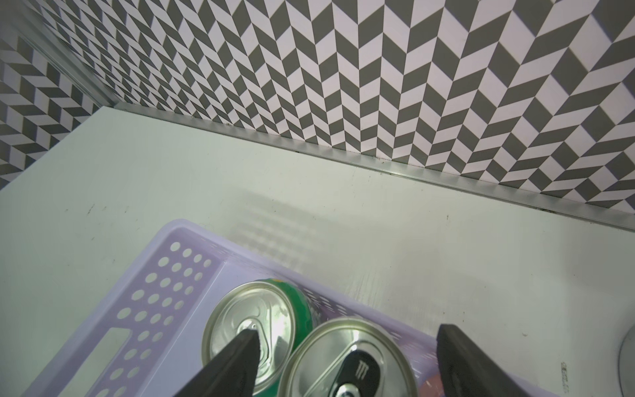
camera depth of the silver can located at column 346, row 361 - 0.09m
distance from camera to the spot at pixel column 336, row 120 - 0.31m
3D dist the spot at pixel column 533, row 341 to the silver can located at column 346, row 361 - 0.23m
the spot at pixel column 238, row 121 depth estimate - 0.39m
